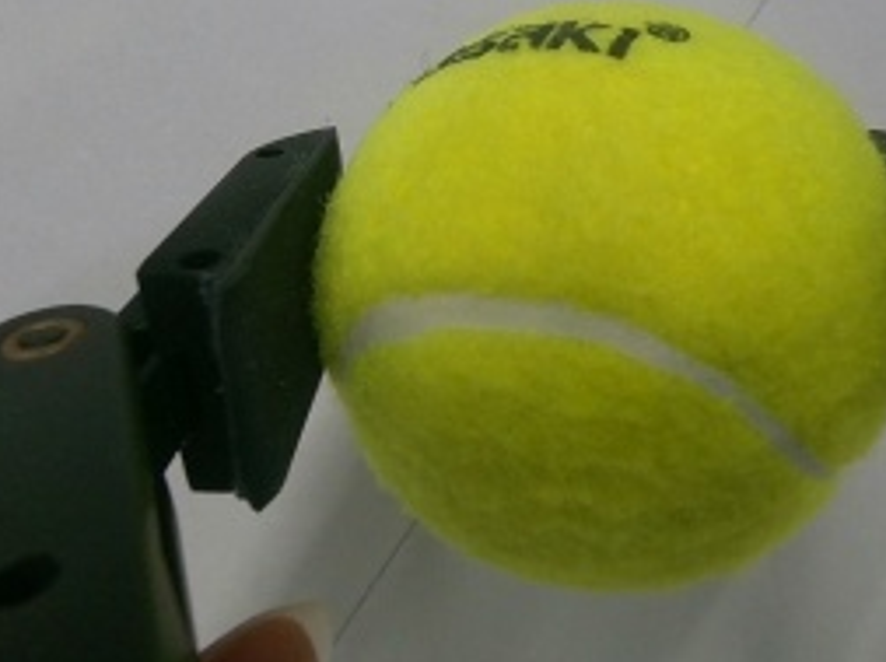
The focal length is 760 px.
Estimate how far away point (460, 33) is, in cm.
15.6
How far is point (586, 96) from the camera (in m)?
0.078
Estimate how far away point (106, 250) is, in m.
0.136
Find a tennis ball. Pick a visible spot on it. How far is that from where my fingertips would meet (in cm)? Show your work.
Where the fingertips would meet: at (583, 216), depth ≈ 10.8 cm
Tennis ball: at (614, 257), depth ≈ 7.1 cm
Ahead = object depth - fingertip depth = 7.1 - 10.8 = -3.7 cm
Right of the fingertips ≈ 0.1 cm
Down from the fingertips ≈ 0.5 cm
Straight-line distance = √(ahead² + right² + down²) = √((-3.7)² + 0.1² + 0.5²) = 3.7 cm
